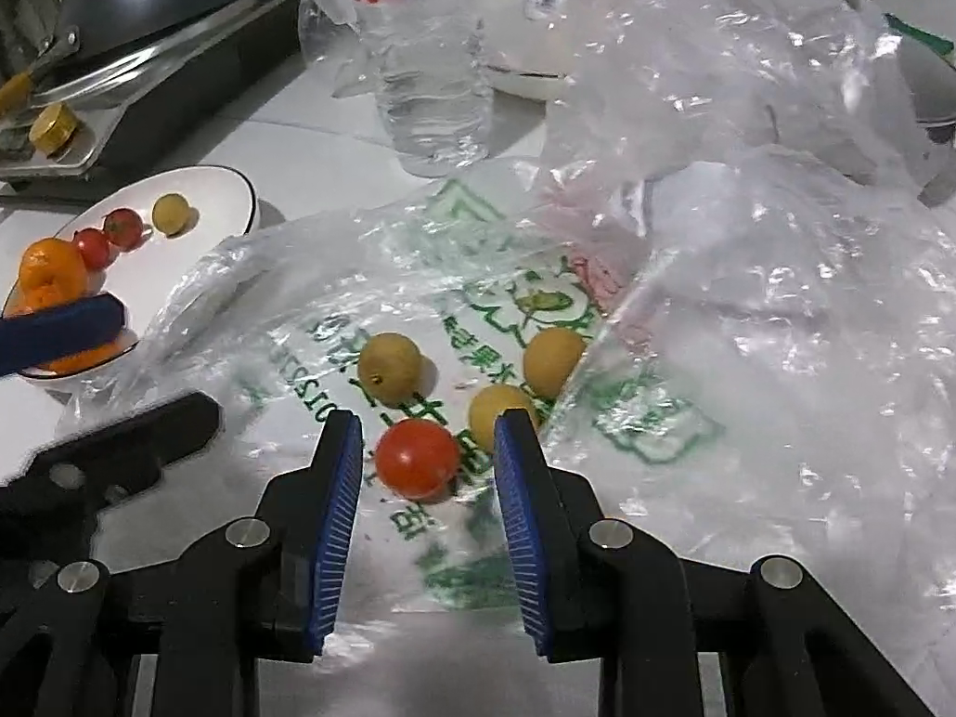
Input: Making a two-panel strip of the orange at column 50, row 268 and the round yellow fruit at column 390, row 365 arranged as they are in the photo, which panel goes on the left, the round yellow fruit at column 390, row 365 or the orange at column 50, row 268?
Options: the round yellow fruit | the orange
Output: the orange
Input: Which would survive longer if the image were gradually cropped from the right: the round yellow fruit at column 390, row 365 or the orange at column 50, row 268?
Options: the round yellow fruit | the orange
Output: the orange
